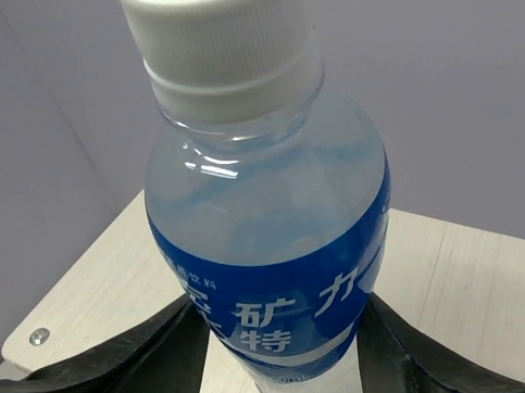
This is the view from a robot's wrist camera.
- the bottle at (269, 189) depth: 3.3 inches
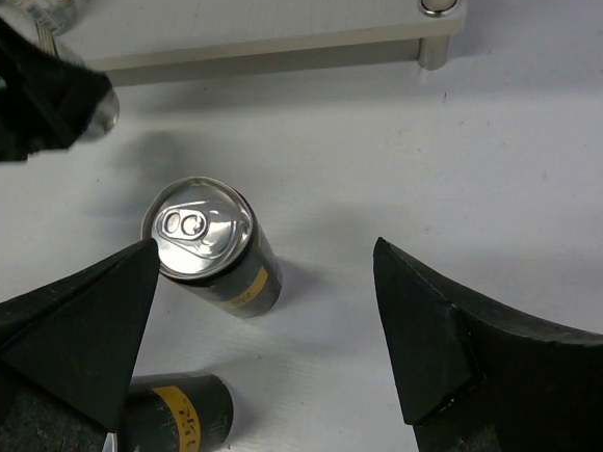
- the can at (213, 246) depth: 7.7 inches
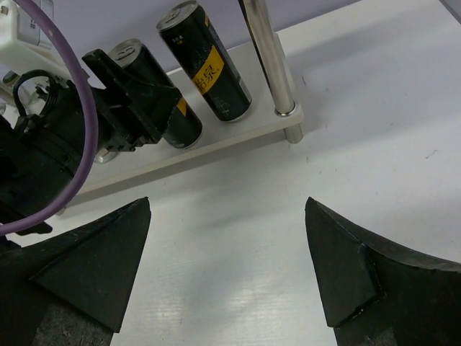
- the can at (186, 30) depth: 11.7 inches
